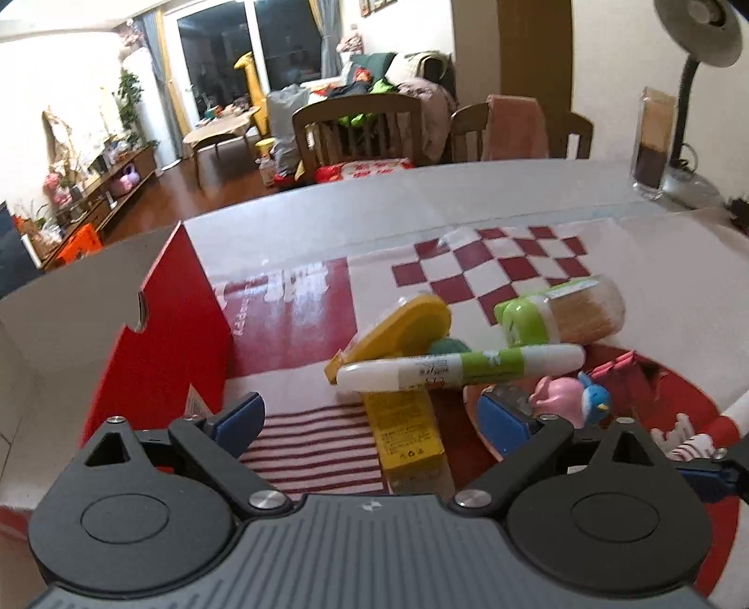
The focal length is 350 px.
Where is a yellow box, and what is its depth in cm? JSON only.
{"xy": [407, 431], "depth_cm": 17.2}
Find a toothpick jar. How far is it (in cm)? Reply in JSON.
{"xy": [567, 312], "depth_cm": 19.6}
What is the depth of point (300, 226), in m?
0.408
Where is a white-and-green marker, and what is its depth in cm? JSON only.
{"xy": [462, 369], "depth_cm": 17.8}
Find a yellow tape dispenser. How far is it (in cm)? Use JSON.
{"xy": [398, 331], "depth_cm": 21.5}
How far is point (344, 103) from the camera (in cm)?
104.7
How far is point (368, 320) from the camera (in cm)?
27.7
